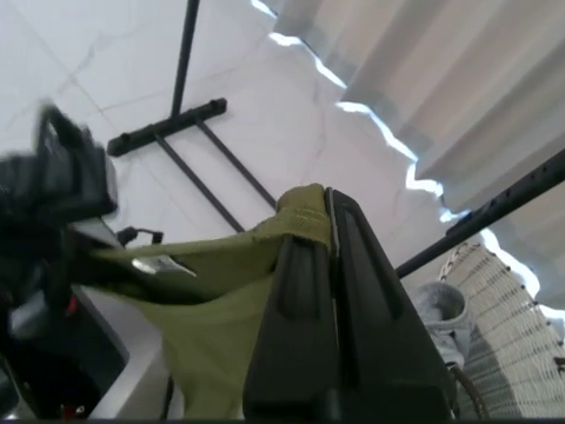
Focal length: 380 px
camera-nearest of the surface at (8, 63) and the surface at (549, 328):
surface at (549, 328)
distance from camera to the surface at (152, 119) (centimetres):
116
camera range to the surface at (307, 86) (centimetres):
148
measured depth of the surface at (381, 106) (centimetres):
145
est. distance the surface at (152, 119) to the surface at (22, 77) (centimetres):
36
the surface at (217, 173) depth (from camera) (centimetres):
114
lens-to-surface at (22, 77) distance (centimetres):
108
